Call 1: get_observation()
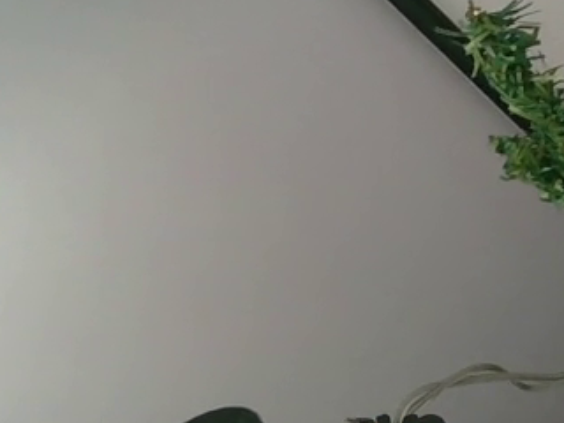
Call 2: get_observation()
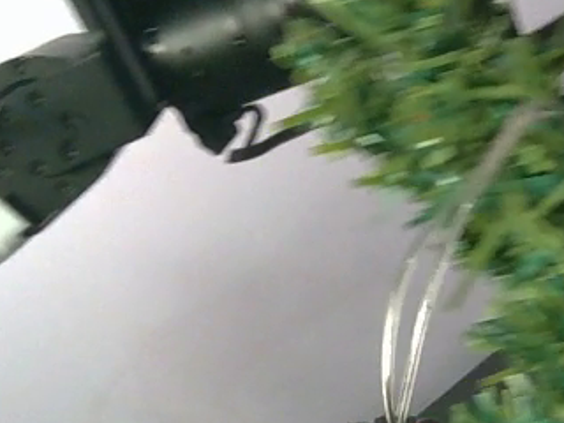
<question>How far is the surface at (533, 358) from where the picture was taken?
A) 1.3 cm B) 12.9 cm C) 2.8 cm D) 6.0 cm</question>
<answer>B</answer>
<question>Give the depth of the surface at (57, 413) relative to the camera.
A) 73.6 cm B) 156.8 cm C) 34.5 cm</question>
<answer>A</answer>
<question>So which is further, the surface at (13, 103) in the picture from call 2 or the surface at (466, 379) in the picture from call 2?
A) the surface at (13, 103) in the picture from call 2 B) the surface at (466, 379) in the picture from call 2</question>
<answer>B</answer>
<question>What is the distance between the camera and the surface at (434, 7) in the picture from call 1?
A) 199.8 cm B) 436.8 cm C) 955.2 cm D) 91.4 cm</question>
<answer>D</answer>
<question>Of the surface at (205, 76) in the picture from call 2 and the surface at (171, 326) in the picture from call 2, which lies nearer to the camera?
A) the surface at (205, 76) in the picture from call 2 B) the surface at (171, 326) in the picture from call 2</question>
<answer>A</answer>
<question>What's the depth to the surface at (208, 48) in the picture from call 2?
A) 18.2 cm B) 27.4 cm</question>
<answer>B</answer>
